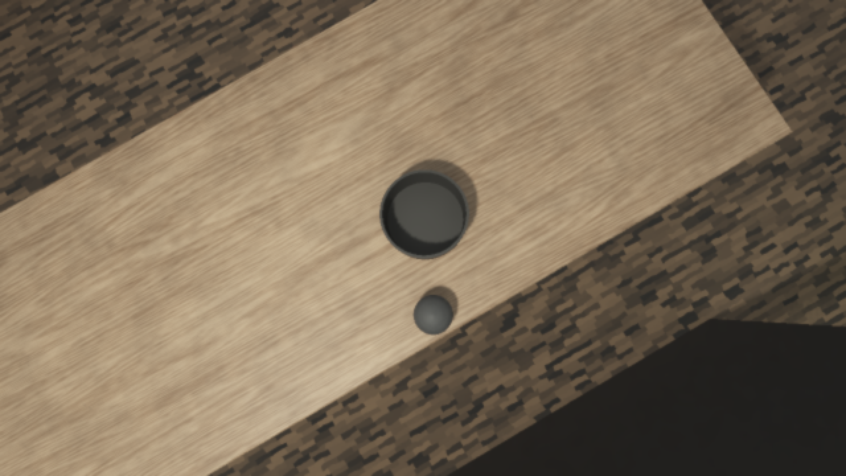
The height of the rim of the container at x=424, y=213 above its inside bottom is 5.5 cm.
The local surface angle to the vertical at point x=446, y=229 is 90°.
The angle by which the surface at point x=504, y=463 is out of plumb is 0°.
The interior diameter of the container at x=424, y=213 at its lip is 11.8 cm.
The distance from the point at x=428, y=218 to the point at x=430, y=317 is 15.5 cm.
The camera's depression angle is 83°.
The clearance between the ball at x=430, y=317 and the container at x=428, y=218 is 5.0 cm.
